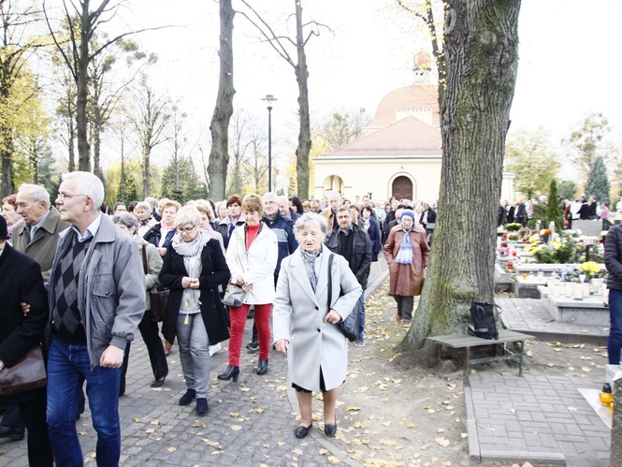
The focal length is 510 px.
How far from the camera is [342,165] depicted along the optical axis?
4368 centimetres

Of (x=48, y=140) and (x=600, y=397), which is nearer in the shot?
(x=600, y=397)

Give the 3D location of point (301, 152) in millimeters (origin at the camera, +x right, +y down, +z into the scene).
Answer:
(-339, -2968, 18728)

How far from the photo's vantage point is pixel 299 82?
61.4 ft

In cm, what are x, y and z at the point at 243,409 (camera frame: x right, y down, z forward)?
(-68, 177, 519)

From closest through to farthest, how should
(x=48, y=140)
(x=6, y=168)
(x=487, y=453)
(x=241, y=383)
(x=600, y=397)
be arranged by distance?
1. (x=487, y=453)
2. (x=600, y=397)
3. (x=241, y=383)
4. (x=6, y=168)
5. (x=48, y=140)

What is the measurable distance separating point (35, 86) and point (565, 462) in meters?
30.4

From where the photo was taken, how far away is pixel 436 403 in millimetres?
5365

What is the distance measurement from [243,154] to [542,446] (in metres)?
52.1

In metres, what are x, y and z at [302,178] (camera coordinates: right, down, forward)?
(-0.31, -2.02, 18.81)

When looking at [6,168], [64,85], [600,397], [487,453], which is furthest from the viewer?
[64,85]

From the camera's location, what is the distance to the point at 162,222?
7272 mm

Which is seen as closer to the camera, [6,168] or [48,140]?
[6,168]

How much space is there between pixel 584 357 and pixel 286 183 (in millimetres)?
66637

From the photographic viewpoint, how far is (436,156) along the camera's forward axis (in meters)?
41.3

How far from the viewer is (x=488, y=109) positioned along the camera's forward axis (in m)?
5.98

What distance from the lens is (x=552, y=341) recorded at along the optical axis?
24.2 ft

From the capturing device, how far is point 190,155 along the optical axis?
166 ft

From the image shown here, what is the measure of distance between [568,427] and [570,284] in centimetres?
432

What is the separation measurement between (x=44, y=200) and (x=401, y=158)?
129ft

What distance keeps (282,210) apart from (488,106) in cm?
340

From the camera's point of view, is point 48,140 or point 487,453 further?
point 48,140

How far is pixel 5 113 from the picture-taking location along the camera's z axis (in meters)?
22.5
